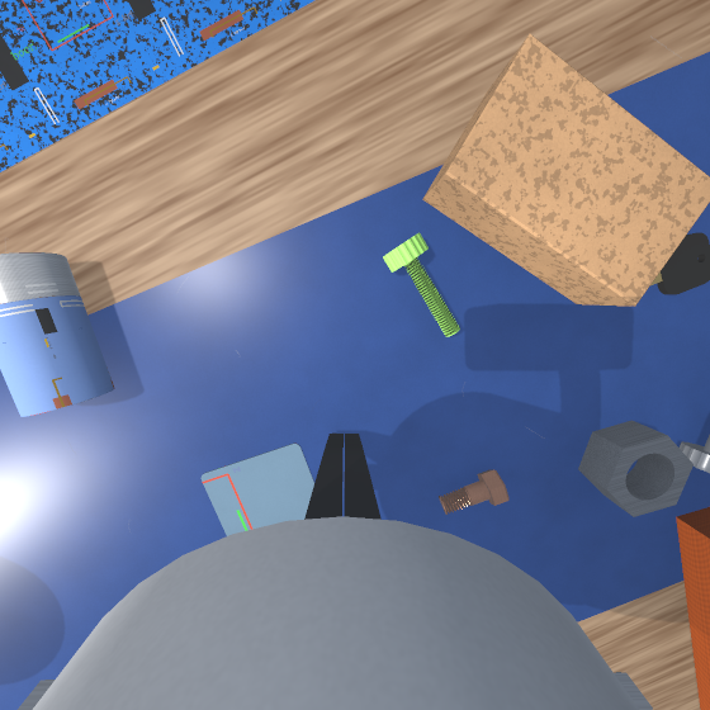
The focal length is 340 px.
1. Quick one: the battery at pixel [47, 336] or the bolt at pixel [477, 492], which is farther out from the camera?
The bolt, it's more distant.
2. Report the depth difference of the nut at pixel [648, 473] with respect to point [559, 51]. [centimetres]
Something like 2.8 centimeters.
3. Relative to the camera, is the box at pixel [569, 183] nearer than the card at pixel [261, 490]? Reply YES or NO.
YES
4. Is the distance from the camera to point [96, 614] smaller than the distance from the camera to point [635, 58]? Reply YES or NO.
NO
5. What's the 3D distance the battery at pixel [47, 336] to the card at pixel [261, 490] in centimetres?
I'd say 11.5 centimeters.
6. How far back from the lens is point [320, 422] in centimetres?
The depth is 17.4 centimeters.
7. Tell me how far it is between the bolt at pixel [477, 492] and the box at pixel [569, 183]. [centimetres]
Approximately 14.3 centimeters.
